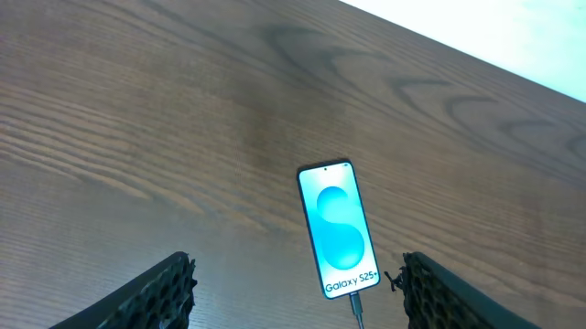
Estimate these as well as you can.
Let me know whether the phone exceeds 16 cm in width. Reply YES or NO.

NO

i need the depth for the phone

approx. 35.9 cm

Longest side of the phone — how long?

approx. 16.1 cm

